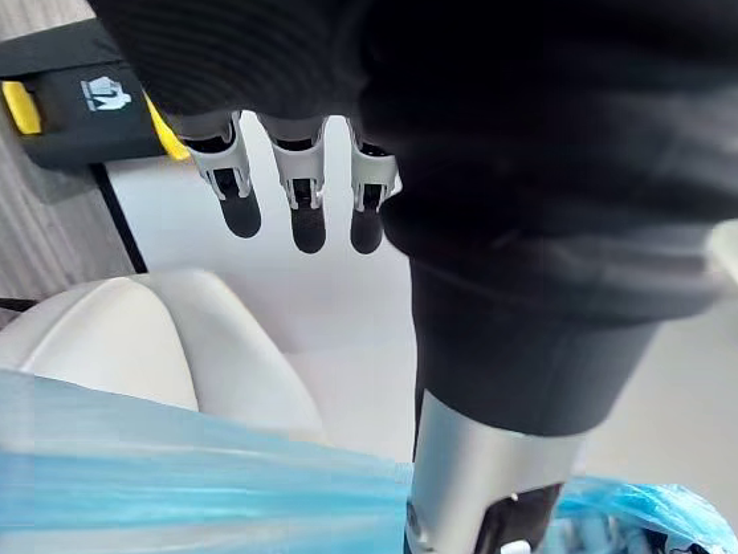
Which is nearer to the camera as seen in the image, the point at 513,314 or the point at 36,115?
the point at 513,314

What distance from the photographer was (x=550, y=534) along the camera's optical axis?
0.146m

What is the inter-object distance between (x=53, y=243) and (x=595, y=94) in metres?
1.412

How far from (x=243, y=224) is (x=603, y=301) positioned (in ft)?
0.490

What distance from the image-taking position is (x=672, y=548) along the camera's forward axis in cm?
12.7

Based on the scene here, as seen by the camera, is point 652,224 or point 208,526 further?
point 208,526

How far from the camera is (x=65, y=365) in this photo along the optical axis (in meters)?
0.611

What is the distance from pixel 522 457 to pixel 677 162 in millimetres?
48

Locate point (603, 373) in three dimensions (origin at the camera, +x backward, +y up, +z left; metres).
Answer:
(-0.058, -0.015, -0.035)

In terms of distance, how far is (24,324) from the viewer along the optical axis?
716 mm

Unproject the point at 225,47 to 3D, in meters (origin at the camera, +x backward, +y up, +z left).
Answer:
(-0.063, 0.034, 0.021)

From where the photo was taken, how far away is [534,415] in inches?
2.39

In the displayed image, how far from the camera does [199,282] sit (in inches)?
37.05

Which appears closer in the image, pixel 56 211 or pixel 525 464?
pixel 525 464

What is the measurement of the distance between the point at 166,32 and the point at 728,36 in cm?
7.0

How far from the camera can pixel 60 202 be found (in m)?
1.199

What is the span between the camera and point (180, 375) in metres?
0.887

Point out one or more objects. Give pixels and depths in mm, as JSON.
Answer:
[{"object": "blue bag", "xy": [150, 479], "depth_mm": 175}]
